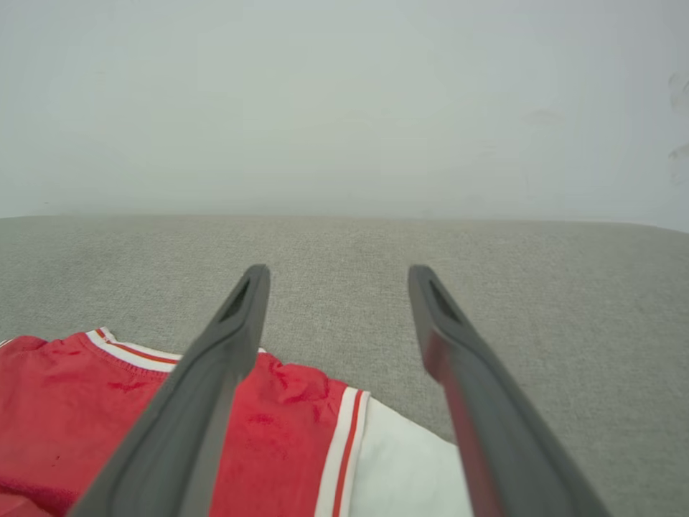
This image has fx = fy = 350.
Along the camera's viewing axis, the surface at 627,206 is 53.8 cm out.
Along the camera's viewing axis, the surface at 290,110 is 51.2 cm out.
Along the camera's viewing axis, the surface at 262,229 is 41.7 cm out.
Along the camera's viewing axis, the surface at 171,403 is 6.4 cm out.
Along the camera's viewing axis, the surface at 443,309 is 9.3 cm out.
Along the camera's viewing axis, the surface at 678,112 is 45.0 cm out.
